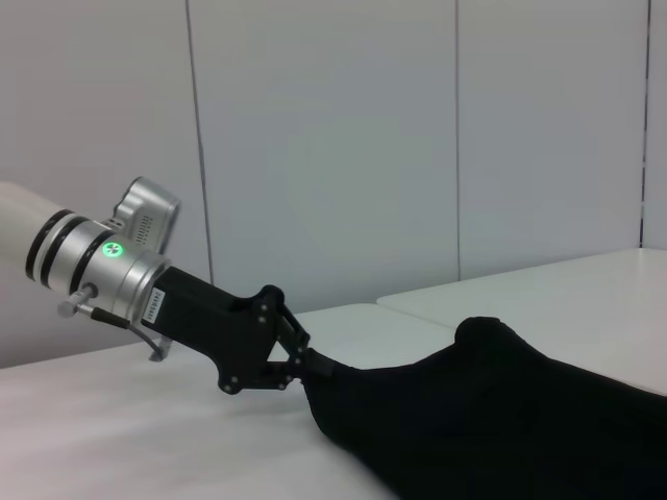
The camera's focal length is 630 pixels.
viewer distance to the shirt near (500, 417) - 45 cm
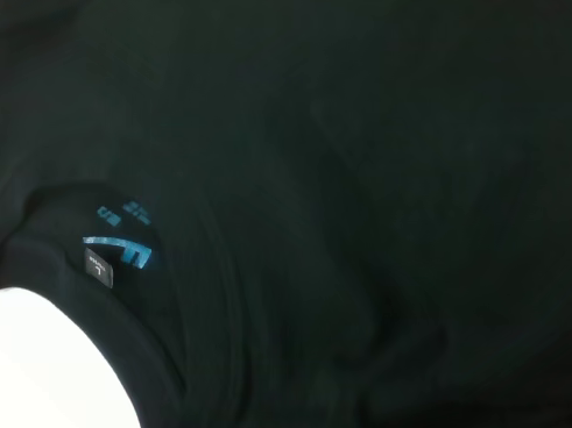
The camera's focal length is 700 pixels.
viewer distance to the collar near (113, 326) - 26 cm
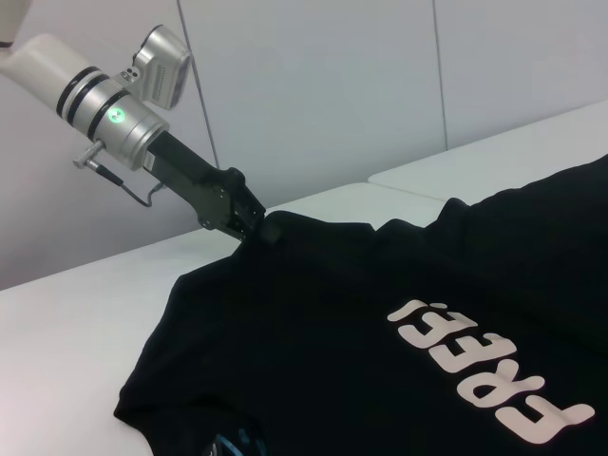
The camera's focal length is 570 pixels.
viewer distance to the shirt near (361, 360) - 40 cm
